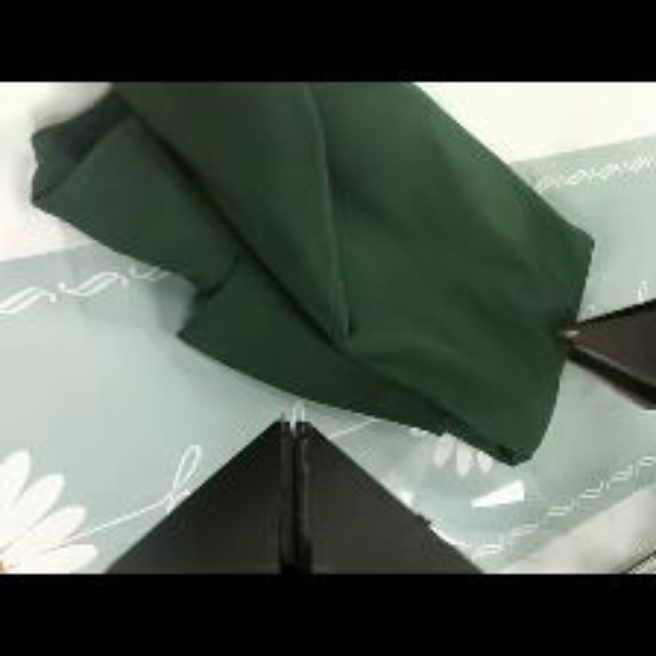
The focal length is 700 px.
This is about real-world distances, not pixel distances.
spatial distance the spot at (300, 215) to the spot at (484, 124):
7 inches
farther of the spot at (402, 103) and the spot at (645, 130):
the spot at (645, 130)
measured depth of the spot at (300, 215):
13 inches
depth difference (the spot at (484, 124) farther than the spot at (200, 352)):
4 inches
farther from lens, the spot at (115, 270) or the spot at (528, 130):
the spot at (528, 130)
